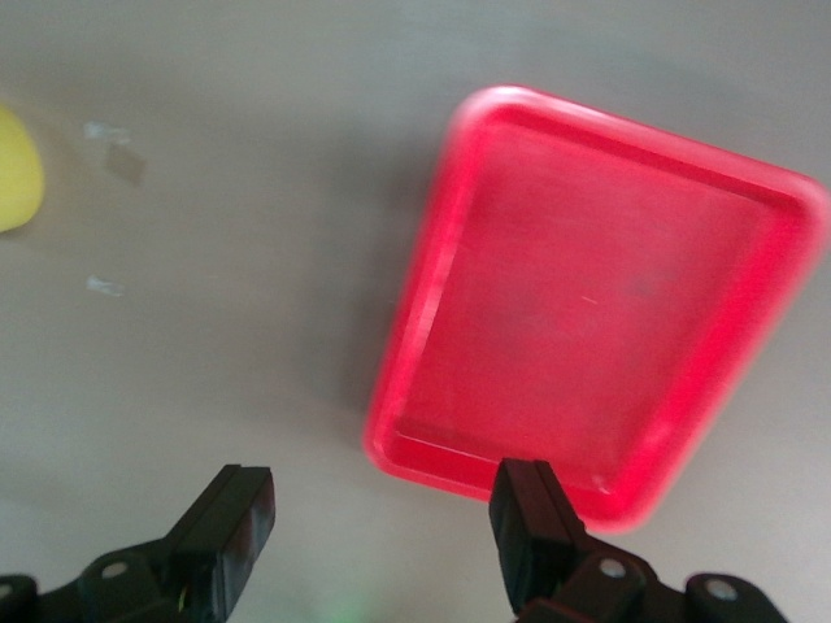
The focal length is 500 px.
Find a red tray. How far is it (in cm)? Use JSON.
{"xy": [429, 278], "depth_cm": 37.5}
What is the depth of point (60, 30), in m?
0.356
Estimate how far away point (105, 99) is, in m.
0.372
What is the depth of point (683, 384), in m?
0.417
